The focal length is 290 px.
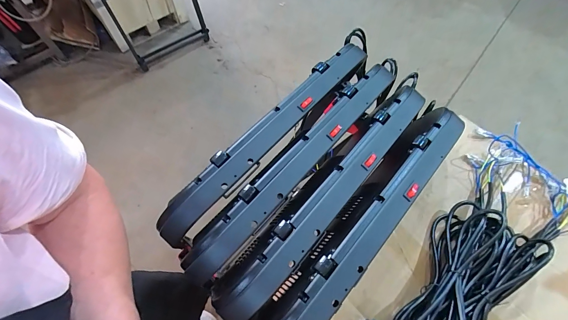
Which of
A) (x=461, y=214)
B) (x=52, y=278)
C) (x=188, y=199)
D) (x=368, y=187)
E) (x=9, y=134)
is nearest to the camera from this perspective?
(x=9, y=134)

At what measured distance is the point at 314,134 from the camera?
430mm

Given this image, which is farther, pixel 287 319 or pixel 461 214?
pixel 461 214

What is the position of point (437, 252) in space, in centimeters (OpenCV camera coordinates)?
(25.4, 15.2, 47.3)

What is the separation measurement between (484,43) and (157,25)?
7.174 ft

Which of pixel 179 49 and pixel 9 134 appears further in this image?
pixel 179 49

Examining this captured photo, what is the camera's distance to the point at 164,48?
2044 mm

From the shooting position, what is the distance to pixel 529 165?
0.53 metres

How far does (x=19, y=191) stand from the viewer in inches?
9.35

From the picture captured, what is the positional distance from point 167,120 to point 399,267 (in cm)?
159.4

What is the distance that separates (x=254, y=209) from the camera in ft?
1.24

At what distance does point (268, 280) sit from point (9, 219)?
259mm

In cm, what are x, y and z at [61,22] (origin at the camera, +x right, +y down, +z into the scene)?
(-140.3, -86.5, 180.7)

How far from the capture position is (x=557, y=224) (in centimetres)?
47.4

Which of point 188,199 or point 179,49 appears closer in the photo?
point 188,199

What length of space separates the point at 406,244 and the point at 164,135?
61.52 inches

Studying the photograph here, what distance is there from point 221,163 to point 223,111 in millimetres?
1433

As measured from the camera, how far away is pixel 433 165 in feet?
1.36

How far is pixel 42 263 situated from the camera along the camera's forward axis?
29.3 cm

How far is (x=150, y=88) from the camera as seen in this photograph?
1.81 m

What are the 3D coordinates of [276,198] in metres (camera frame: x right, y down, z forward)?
(-0.011, 0.052, 0.388)

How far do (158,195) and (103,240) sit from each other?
53.24 inches

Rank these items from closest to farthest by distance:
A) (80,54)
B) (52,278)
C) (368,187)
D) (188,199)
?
(52,278)
(188,199)
(368,187)
(80,54)
